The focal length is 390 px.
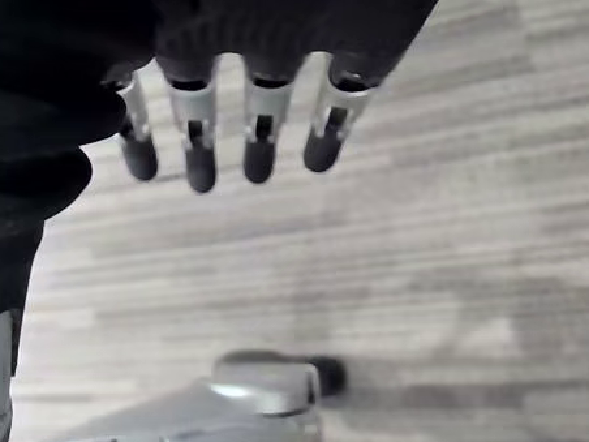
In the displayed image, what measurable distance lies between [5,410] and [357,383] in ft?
1.629

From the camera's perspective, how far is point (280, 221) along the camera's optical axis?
0.610 m

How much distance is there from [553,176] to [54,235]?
0.797 metres

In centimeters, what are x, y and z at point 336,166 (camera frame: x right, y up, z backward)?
(6.3, 8.3, -61.8)

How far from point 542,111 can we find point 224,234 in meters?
0.482

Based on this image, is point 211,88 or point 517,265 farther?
point 517,265

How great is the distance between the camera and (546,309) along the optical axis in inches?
21.33

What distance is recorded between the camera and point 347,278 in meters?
0.578

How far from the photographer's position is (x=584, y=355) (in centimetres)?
52.5

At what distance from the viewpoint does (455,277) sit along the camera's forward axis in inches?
22.04

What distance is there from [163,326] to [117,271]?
128mm

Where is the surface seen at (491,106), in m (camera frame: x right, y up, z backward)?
(0.278, 0.162, -0.614)

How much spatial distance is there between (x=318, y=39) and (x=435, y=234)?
1.755 feet

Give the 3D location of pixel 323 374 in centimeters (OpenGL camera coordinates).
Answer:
(4.1, -21.8, -55.7)

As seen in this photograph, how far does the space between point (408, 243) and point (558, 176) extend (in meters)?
0.212

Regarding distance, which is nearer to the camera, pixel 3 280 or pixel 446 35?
pixel 3 280

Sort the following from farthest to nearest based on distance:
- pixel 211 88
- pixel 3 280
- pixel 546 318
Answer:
pixel 546 318 > pixel 211 88 > pixel 3 280

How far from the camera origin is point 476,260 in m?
0.562

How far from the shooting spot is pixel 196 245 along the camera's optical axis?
2.042ft

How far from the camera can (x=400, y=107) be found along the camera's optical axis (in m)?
0.632

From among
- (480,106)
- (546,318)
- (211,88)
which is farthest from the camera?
(480,106)

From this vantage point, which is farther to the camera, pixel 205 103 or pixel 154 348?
pixel 154 348

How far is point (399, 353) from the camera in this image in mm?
549
